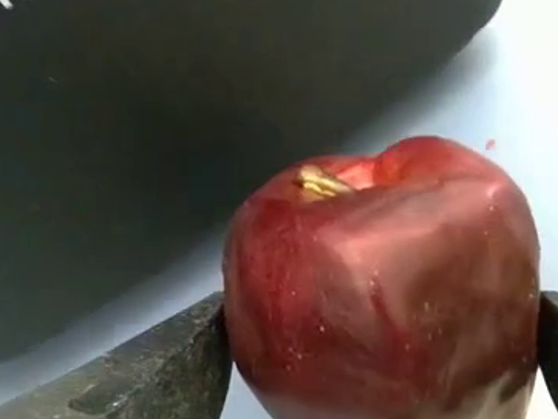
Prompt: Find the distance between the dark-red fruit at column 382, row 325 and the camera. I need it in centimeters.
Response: 7.4

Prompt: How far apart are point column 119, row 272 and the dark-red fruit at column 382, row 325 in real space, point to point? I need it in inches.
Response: 4.5

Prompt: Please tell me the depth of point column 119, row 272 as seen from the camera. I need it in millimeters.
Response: 167

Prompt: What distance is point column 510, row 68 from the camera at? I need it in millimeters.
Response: 197

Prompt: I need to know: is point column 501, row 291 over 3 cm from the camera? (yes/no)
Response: Yes

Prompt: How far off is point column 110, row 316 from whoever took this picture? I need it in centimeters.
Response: 18.7

